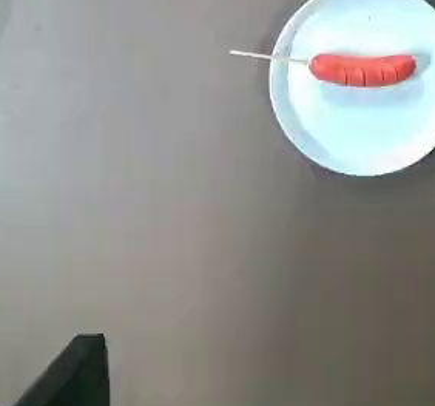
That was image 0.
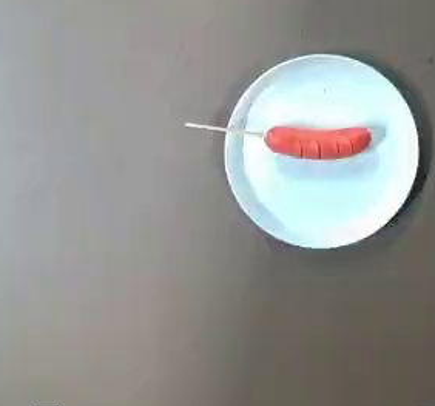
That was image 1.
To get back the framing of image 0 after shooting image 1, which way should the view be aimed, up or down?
down

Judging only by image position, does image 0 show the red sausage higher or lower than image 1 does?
higher

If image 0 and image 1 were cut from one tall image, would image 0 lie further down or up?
down

